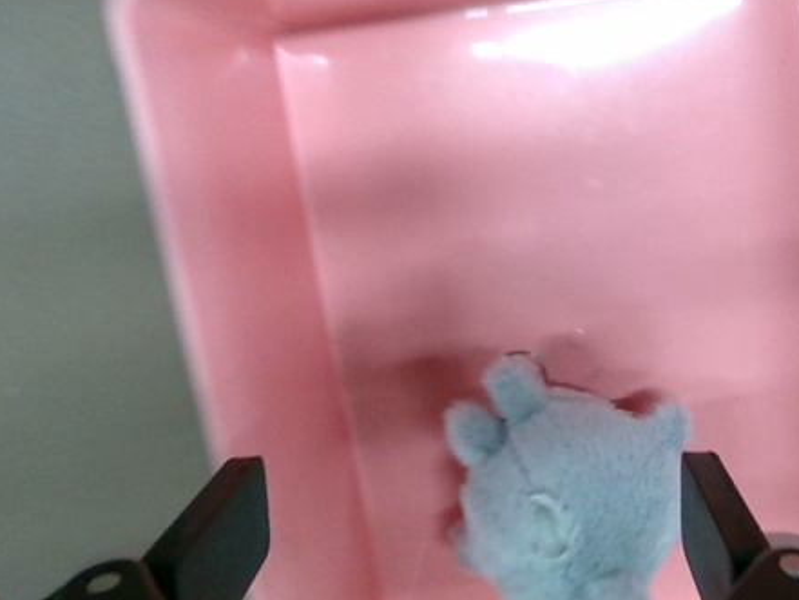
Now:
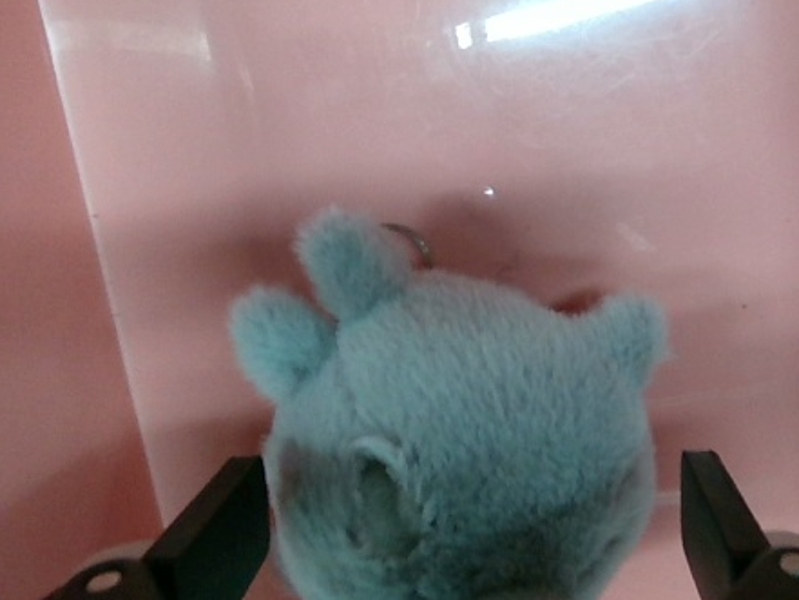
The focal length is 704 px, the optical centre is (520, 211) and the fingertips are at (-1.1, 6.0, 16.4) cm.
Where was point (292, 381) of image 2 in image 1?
[483, 456]
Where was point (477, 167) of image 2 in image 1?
[573, 317]
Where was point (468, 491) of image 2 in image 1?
[593, 524]
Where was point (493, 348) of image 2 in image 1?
[601, 444]
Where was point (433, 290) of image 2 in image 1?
[562, 406]
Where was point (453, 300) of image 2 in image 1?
[575, 413]
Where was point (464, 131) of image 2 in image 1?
[566, 296]
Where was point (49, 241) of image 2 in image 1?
[313, 375]
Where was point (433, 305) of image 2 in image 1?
[565, 417]
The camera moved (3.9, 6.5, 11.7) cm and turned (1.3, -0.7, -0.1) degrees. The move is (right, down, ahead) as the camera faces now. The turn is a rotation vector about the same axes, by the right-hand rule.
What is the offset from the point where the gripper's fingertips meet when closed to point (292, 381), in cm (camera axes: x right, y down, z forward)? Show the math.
In image 1: (483, 456)
Lens distortion: small
With the camera's turn undone = (483, 456) rotated by (-1.3, 0.7, 0.1) degrees = (491, 474)
Shift in x = 491 − 292 = 199 px
Pixels from centre = 491 − 520 = -29 px
Depth = (focal length × move right − pixels from centre × move ahead) / shift = (704 × 3.9 − (-29) × 11.7) / 199 = (2745.6 − (-339.3)) / 199 = 3084.9 / 199 = 15.5 cm
Right of the camera = (x − centre x) × depth / focal length = (292 − 520) × 15.5 / 704 = -5.0 cm
Down from the camera = (y − centre y) × depth / focal length = (381 − 211) × 15.5 / 704 = 3.7 cm
From the fingertips = (right, down, depth) − fingertips = (-5.0, 3.7, 15.5) − (-1.1, 6.0, 16.4) = (-3.9, -2.3, -0.9) cm
Between the fingers? no
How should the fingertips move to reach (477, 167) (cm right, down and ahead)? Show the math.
In image 1: (573, 317)
Lens distortion: small
With the camera's turn undone = (573, 317) rotated by (-1.3, 0.7, 0.1) degrees = (582, 334)
Shift in y = 334 − 167 = 167 px
Pixels from centre = 334 − 211 = 123 px
Depth = (focal length × move down − pixels from centre × move ahead) / shift = (704 × 6.5 − 123 × 11.7) / 167 = (4576 − 1439.1) / 167 = 3136.9 / 167 = 18.8 cm
Right of the camera = (x − centre x) × depth / focal length = (477 − 520) × 18.8 / 704 = -1.1 cm
Down from the camera = (y − centre y) × depth / focal length = (167 − 211) × 18.8 / 704 = -1.2 cm
From the fingertips = (right, down, depth) − fingertips = (-1.1, -1.2, 18.8) − (-1.1, 6.0, 16.4) = (0.0, -7.2, 2.4) cm
Between the fingers? no
